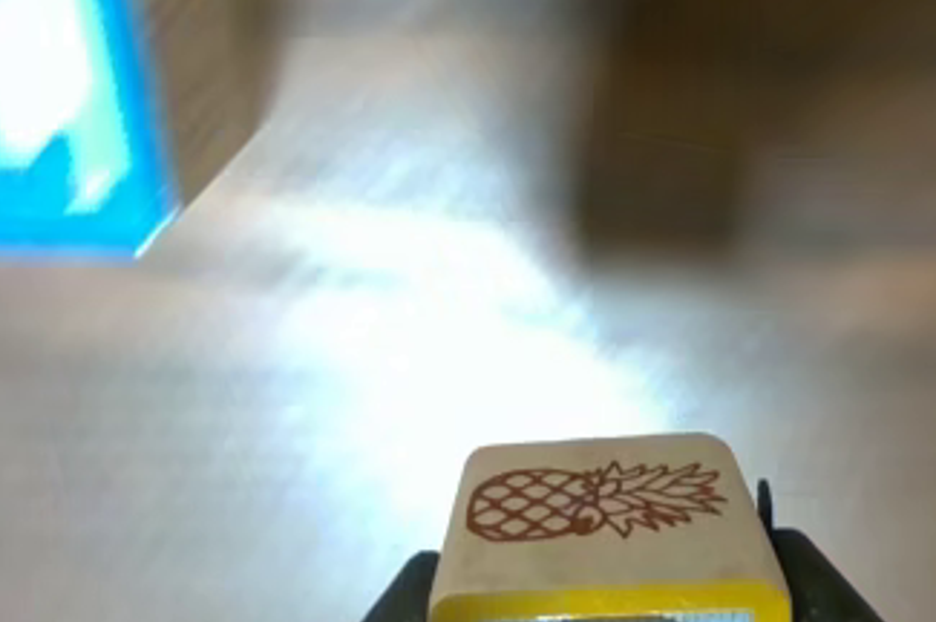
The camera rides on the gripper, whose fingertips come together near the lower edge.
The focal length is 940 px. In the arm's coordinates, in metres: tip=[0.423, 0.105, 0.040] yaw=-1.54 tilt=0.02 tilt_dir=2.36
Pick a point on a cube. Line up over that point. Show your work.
Cube: at (609, 611)
Spot straight below the gripper: (582, 618)
Gap right in the image: about 0.002 m
Gap up in the image: about 0.013 m
Image right, in the arm's axes = (cos(yaw), sin(yaw)) = (cos(-1.54), sin(-1.54)) = (0.031, -1.000)
Image up, in the arm's axes = (-sin(yaw), cos(yaw)) = (1.000, 0.031)
Move = gap right * image right + gap up * image up = 0.002 * (0.031, -1.000) + 0.013 * (1.000, 0.031) = (0.013, -0.002) m
New position = tip + move = (0.423, 0.105) + (0.013, -0.002) = (0.436, 0.103) m
Distance to move = sqrt(0.013^2 + (-0.002)^2) = 0.013 m
Lined up to begin with (within 0.02 m)? 0.013 < 0.02, so yes
